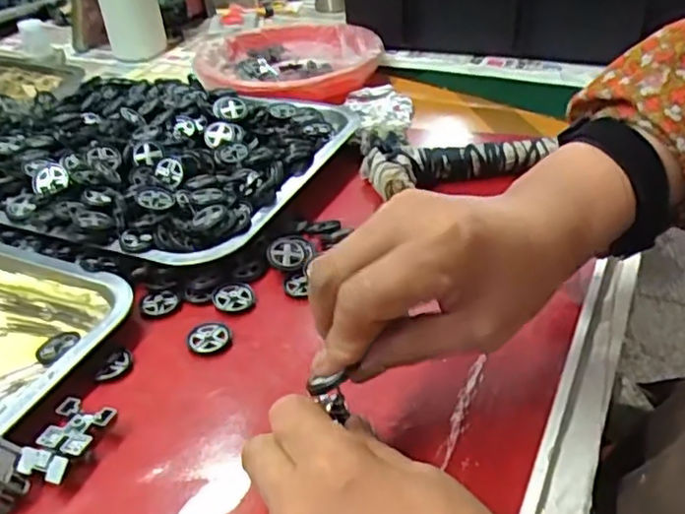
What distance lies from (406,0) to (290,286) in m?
0.396

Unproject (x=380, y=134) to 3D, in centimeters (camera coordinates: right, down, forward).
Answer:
(3.1, -10.2, 54.9)

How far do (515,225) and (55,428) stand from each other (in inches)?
10.16

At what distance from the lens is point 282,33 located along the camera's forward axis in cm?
78.0

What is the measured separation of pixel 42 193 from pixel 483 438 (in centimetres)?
37.1

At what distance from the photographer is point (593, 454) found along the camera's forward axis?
1.091 feet

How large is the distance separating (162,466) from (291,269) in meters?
0.163

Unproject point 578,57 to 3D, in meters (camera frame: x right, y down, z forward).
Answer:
(0.252, -0.213, 0.707)

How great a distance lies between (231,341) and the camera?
1.357 feet

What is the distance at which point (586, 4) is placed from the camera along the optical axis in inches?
26.46

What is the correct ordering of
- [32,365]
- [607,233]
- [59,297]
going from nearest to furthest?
[607,233]
[32,365]
[59,297]

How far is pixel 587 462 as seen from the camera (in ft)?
1.075

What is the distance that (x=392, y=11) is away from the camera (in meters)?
0.758

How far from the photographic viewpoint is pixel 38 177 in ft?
1.671

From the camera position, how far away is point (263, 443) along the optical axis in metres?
0.291

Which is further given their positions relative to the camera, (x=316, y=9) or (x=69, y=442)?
(x=316, y=9)

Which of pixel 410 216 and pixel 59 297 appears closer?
pixel 410 216

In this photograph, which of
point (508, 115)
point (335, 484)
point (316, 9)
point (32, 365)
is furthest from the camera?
point (316, 9)

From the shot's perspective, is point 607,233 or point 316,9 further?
point 316,9

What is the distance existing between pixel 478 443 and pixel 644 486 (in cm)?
8.0

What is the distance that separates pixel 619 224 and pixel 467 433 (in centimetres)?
13.1

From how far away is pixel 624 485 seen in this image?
337 millimetres

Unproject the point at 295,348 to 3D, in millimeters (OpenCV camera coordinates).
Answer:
(-29, 56, 408)
